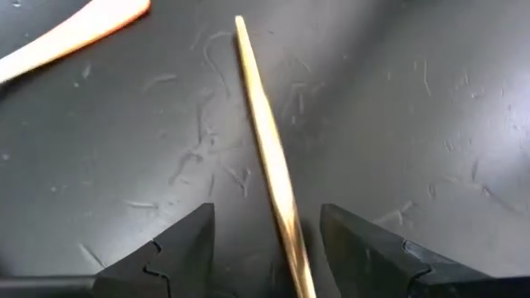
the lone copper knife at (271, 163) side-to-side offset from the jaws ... 0.2 cm right
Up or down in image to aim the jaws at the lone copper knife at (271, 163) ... up
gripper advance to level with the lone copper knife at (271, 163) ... 1.8 cm
